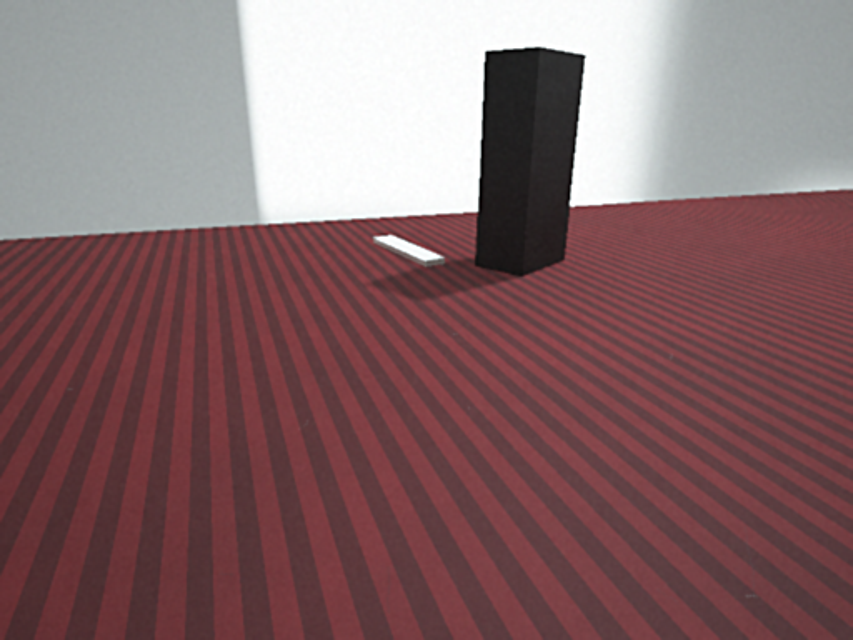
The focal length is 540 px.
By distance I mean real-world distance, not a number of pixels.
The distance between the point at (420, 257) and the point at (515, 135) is 104 mm.
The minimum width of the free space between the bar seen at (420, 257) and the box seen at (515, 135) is 22 mm.
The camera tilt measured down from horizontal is 21°.
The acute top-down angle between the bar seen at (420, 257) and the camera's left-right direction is 59°.
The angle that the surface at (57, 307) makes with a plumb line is 90°.
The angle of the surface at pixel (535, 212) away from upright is 0°.
